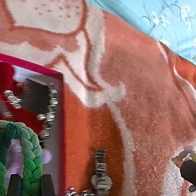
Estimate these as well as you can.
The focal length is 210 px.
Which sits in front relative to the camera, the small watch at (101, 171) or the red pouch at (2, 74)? the red pouch
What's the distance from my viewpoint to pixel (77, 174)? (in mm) approximately 264 mm
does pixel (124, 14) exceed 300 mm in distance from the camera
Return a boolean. true
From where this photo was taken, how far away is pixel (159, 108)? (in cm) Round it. approximately 46 cm
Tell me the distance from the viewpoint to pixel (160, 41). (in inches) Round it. approximately 26 in
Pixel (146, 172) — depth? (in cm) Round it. approximately 31 cm
